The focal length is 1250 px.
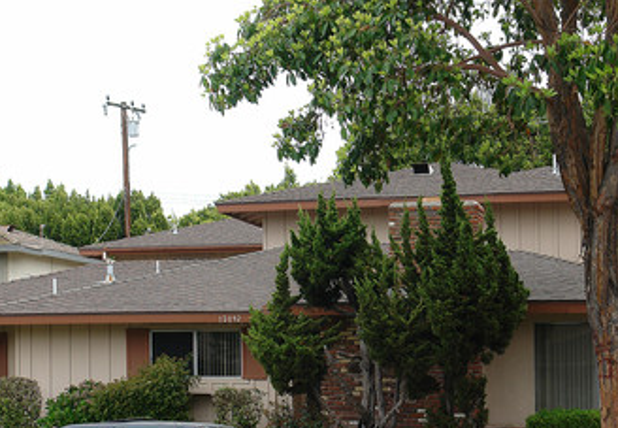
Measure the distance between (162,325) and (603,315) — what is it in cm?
1108

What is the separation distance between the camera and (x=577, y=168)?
15.4m

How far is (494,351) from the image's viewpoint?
21.6 metres

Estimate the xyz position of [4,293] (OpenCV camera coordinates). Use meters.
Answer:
(-6.75, 1.76, 27.76)

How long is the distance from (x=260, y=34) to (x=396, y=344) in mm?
6510

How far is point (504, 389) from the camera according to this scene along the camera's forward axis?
22.5m

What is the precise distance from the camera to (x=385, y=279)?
20634 millimetres

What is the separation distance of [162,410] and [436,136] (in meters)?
8.12

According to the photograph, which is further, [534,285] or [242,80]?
[534,285]

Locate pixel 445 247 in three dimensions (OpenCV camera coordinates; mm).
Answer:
(2268, 564, 20840)

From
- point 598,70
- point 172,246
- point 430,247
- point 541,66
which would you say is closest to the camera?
point 598,70

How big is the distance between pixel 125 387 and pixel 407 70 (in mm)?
10283

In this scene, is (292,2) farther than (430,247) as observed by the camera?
No

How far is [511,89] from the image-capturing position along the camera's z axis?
14663 millimetres

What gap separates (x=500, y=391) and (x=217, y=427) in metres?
10.5

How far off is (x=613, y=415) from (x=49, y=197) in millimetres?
57986

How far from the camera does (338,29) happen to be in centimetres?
1496

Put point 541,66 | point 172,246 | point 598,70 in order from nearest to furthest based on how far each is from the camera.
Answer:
point 598,70, point 541,66, point 172,246

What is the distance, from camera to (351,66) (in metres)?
14.4

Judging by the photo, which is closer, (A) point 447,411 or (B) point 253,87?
(B) point 253,87

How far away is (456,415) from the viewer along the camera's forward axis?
70.9 feet

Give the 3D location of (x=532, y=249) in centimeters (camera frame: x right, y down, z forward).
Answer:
(472, 76, 2654)

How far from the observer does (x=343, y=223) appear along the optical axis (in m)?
21.3
